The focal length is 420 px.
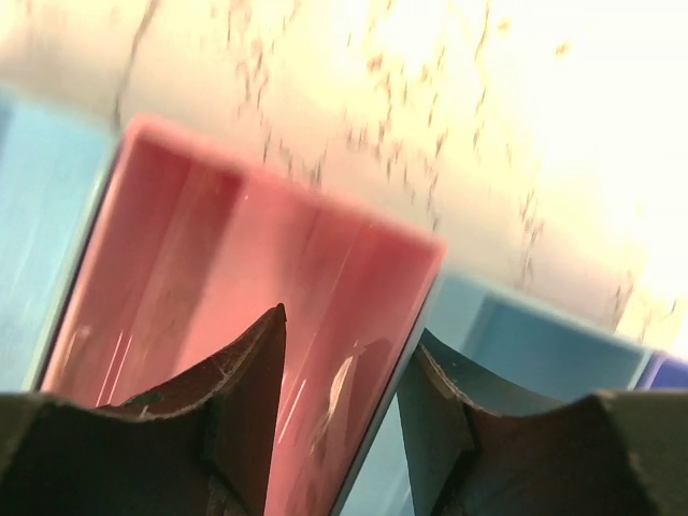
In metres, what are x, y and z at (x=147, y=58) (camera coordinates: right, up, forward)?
(-0.067, 0.069, 0.143)

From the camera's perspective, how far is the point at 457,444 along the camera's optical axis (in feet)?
0.209

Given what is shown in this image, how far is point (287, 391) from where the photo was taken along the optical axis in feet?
0.552

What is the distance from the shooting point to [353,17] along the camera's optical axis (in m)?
0.154

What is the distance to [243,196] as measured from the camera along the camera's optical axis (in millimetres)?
158

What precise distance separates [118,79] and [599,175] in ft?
0.655

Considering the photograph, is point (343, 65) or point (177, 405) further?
point (343, 65)

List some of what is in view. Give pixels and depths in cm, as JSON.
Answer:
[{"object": "pink bin", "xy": [216, 247], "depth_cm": 15.9}]

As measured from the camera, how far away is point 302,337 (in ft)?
0.544

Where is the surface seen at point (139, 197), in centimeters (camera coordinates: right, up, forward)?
(-7.2, 2.2, 14.8)

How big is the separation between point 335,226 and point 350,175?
2.1cm

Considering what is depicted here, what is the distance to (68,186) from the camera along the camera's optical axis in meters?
0.146

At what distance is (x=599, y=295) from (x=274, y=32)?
0.185 m

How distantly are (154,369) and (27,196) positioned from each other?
0.076m

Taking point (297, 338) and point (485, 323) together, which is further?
point (485, 323)

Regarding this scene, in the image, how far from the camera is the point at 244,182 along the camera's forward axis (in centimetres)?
15.7

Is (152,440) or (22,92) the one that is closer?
(152,440)

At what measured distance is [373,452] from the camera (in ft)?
0.635
